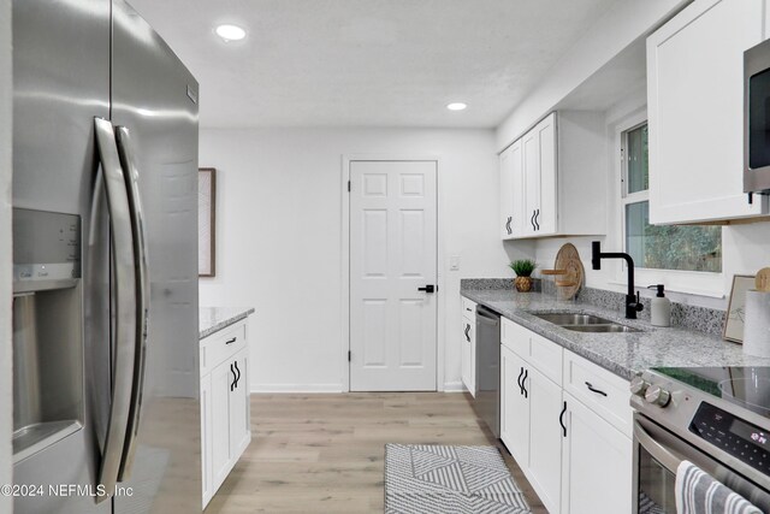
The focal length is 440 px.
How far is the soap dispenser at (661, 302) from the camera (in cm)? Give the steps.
Edges: (660, 283), (660, 326)
Physical span ≈ 20.4 cm
Span in the image = 326 − 283 = 43 px
Depth = focal length × physical span ÷ span in the image = 440 × 20.4 ÷ 43 = 208.7 cm
